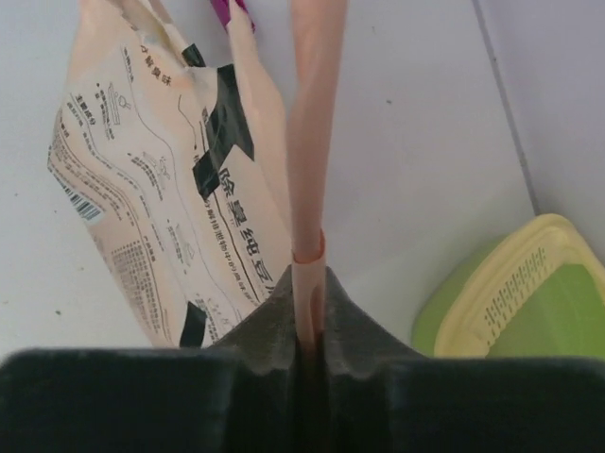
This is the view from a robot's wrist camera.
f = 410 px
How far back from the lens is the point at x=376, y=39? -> 46.6 centimeters or so.
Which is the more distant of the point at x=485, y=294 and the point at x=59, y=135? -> Farther: the point at x=485, y=294
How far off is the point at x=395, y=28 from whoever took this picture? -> Looks like 47.9 centimeters.
